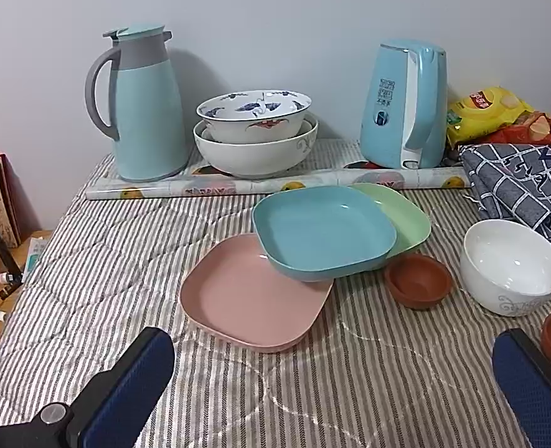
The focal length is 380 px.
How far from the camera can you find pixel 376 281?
16.03 inches

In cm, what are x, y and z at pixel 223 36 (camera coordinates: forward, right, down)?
(60.4, -10.0, -32.1)

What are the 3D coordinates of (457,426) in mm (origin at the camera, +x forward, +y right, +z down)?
(261, 146, 172)

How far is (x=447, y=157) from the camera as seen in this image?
24.03 inches

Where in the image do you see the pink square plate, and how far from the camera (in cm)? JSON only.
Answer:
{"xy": [254, 296], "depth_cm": 39.4}

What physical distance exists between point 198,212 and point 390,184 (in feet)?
0.909

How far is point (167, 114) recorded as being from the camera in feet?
1.847

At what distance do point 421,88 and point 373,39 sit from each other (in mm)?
207

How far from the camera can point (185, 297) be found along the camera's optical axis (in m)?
0.375

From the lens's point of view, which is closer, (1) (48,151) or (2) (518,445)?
(2) (518,445)

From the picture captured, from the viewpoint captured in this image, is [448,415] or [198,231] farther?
[198,231]

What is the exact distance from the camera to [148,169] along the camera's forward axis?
584mm

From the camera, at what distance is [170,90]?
55.5 cm

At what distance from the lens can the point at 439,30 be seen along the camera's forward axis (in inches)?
23.21

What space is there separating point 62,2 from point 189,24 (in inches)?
10.45

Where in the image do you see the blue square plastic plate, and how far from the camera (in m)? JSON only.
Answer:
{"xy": [322, 237], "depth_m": 0.420}

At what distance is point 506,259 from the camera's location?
38.4cm

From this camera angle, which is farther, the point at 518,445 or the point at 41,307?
the point at 41,307

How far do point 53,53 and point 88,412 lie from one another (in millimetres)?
751
